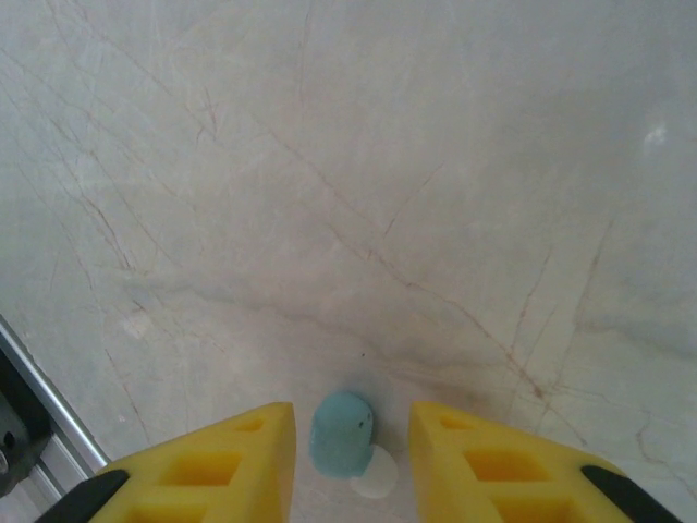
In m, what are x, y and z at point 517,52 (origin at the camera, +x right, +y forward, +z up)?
(0.032, 0.077, 0.038)

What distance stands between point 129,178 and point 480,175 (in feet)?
0.331

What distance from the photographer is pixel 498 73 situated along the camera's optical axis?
79 mm

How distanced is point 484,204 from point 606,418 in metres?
0.050

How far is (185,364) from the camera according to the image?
13.5cm

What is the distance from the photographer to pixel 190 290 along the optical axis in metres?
0.127

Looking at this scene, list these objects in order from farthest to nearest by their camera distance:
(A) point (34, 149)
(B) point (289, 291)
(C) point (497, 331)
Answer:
(A) point (34, 149)
(B) point (289, 291)
(C) point (497, 331)

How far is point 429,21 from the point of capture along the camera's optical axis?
82 millimetres

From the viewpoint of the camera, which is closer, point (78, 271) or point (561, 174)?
point (561, 174)

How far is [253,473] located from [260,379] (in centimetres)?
6.1

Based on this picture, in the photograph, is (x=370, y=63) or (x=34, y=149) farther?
(x=34, y=149)

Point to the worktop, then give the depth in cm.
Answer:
[327, 163], 9.8 cm

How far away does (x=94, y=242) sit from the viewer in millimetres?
141

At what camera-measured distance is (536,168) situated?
0.080 m

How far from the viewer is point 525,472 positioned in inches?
2.69

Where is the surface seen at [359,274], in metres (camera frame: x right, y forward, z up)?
(0.004, 0.101, -0.003)

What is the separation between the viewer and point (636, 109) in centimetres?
7.2

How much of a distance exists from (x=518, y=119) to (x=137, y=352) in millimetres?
134
